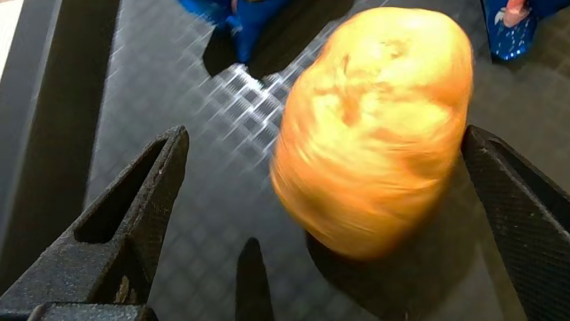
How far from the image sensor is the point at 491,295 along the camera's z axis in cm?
13.8

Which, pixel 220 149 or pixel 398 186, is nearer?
pixel 398 186

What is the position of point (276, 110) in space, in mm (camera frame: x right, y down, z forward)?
(-4, -25, 178)

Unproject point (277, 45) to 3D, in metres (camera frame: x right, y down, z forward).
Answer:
(-0.004, -0.061, 0.189)

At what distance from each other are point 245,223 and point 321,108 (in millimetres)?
77

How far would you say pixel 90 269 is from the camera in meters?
0.071

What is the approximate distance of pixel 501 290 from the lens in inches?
5.42

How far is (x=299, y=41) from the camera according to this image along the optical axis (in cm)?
18.8

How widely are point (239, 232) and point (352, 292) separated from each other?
0.055m

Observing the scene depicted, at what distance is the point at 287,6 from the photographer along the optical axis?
0.195 m

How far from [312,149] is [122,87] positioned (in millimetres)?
140

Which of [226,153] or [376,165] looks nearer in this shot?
[376,165]

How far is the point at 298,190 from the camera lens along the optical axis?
11.2cm

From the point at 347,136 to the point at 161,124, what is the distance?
0.118 m

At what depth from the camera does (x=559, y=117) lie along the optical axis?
151 mm

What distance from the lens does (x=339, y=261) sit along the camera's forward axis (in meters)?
0.152
